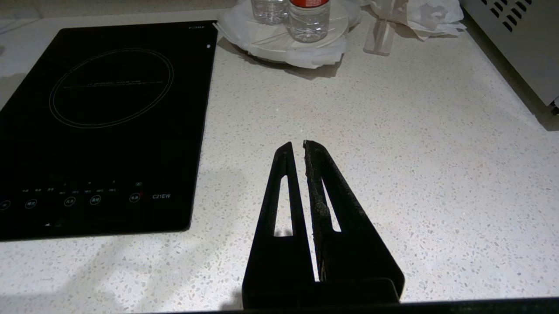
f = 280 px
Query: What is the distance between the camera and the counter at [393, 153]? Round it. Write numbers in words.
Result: thirty-five centimetres
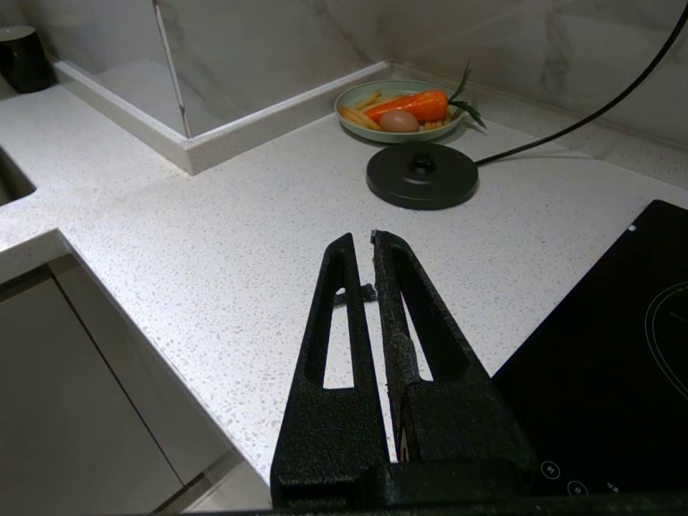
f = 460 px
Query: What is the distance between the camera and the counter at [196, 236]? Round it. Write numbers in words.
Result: fifty centimetres
